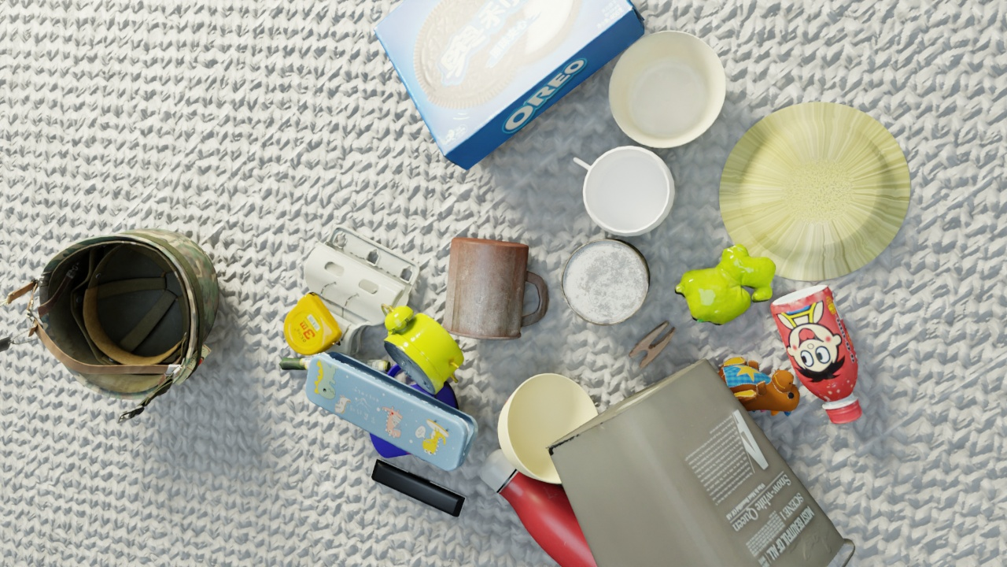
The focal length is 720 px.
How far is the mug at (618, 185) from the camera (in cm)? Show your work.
Endpoints: (582, 190), (675, 191)
Physical size ≈ 9.9 cm
Apparent size = √((675 − 582)² + (191 − 190)²) = 93 px
Depth = focal length × physical size / apparent size = 720 × 9.9 / 93 = 76.6 cm
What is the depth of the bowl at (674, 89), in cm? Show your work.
Endpoints: (667, 30), (667, 148)
Physical size ≈ 12.3 cm
Apparent size = 148 − 30 = 118 px
Depth = focal length × physical size / apparent size = 720 × 12.3 / 118 = 75.1 cm
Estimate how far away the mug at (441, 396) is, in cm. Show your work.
Endpoints: (414, 383), (388, 458)
Physical size ≈ 9.5 cm
Apparent size = √((414 − 388)² + (458 − 383)²) = 79 px
Depth = focal length × physical size / apparent size = 720 × 9.5 / 79 = 86.6 cm
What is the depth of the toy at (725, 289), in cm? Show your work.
Endpoints: (690, 312), (774, 263)
Physical size ≈ 10.4 cm
Apparent size = √((774 − 690)² + (312 − 263)²) = 97 px
Depth = focal length × physical size / apparent size = 720 × 10.4 / 97 = 77.2 cm
